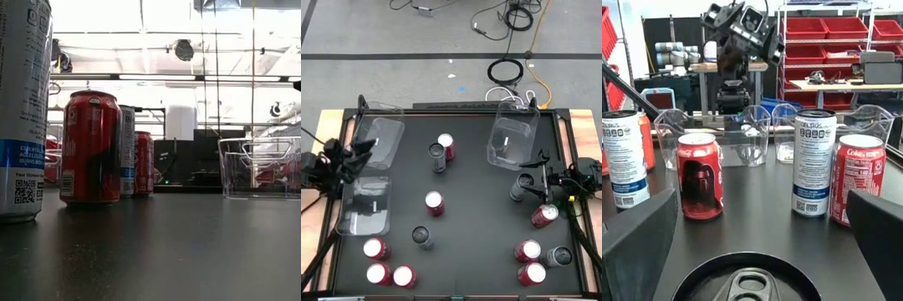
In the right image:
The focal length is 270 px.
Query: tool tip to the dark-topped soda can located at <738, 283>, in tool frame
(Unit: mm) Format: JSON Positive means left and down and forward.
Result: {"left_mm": 10, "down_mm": 30, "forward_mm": -15}
